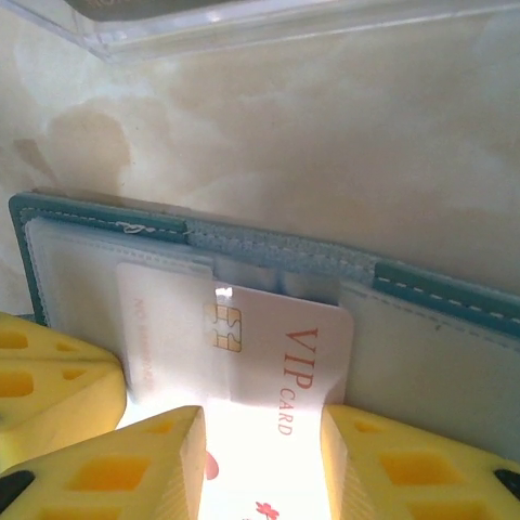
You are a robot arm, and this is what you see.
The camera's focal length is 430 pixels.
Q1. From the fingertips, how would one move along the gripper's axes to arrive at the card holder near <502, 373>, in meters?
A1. 0.042 meters right, 0.023 meters up and 0.010 meters back

